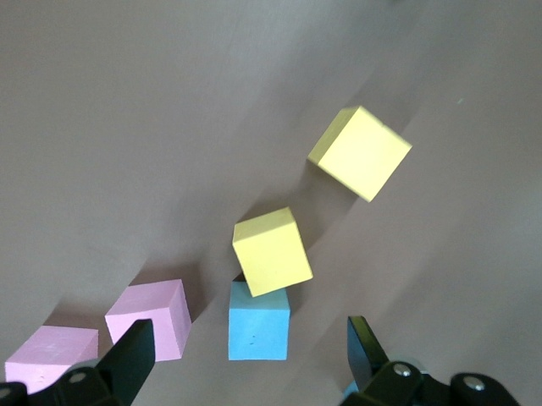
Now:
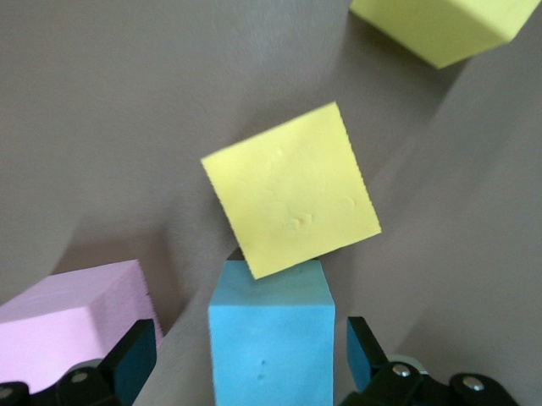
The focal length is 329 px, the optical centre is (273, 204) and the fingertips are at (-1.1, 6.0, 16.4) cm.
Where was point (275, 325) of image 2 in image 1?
[260, 319]
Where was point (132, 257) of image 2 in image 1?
[178, 277]
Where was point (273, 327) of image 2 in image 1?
[259, 320]
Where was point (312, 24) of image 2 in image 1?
[287, 163]
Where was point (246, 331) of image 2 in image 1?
[246, 321]
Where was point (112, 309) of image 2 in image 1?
[175, 308]
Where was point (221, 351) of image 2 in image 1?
[233, 331]
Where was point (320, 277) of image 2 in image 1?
[284, 294]
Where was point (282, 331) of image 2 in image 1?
[263, 321]
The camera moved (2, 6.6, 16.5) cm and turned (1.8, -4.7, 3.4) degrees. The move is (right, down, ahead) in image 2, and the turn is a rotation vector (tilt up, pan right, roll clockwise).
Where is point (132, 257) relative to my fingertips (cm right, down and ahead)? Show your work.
Same point in image 1: (178, 277)
Lens distortion: small
Without the rotation = (178, 277) rotated by (-1.8, 4.7, -3.4) degrees = (211, 291)
Parallax in x = 211 - 132 = 79 px
Pixels from centre = 211 - 273 = -62 px
Depth = (focal length * move right - pixels from centre * move ahead) / parallax = (329 * 2 - (-62) * 16.5) / 79 = (658 - (-1023)) / 79 = 1681 / 79 = 21.3 cm
Right of the camera = (x - centre x) * depth / focal length = (132 - 273) * 21.3 / 329 = -9.1 cm
Down from the camera = (y - centre y) * depth / focal length = (257 - 204) * 21.3 / 329 = 3.4 cm
Offset = (right, down, depth) - fingertips = (-9.1, 3.4, 21.3) - (-1.1, 6.0, 16.4) = (-8.0, -2.6, 4.9) cm
Is that point where the fingertips would close? no
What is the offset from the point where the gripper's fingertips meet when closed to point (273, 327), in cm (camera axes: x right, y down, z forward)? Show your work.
Same point in image 1: (259, 320)
Lens distortion: small, but the point shifts too little to triangulate reliably
Depth: about 14.9 cm
Right of the camera = (x - centre x) * depth / focal length = (273 - 273) * 14.9 / 329 = 0.0 cm
Down from the camera = (y - centre y) * depth / focal length = (327 - 204) * 14.9 / 329 = 5.6 cm
Offset = (right, down, depth) - fingertips = (0.0, 5.6, 14.9) - (-1.1, 6.0, 16.4) = (1.1, -0.4, -1.5) cm
Is that point where the fingertips would close? yes
